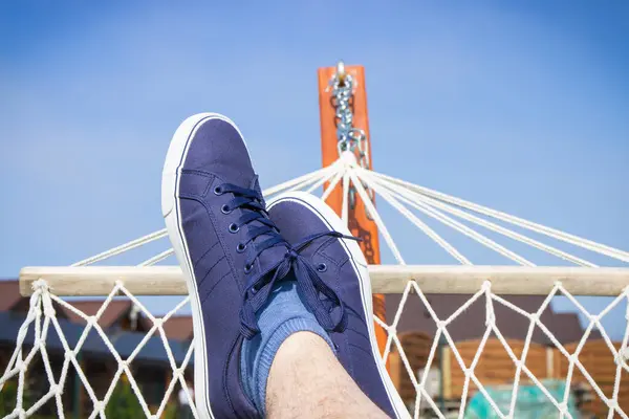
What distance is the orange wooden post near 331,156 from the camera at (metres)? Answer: 2.160 metres.
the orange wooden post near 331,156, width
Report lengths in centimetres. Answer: 9.8 centimetres.
